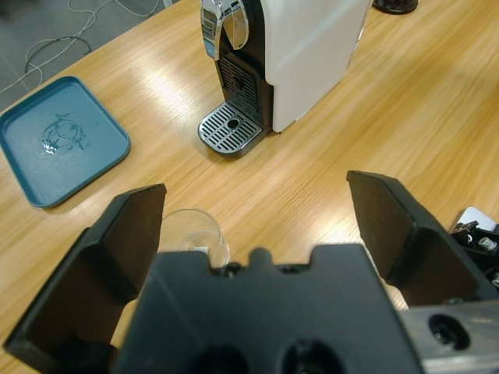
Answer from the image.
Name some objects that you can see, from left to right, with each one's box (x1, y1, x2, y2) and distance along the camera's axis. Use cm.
blue tray: [0, 76, 130, 207], 38.4 cm
white cable: [0, 0, 160, 94], 175.6 cm
black mechanical part: [4, 184, 166, 374], 6.2 cm
black mechanical part: [115, 245, 423, 374], 4.4 cm
clear glass cup: [158, 209, 229, 268], 32.2 cm
white coffee machine: [198, 0, 372, 157], 24.5 cm
black mechanical part: [347, 171, 499, 306], 7.6 cm

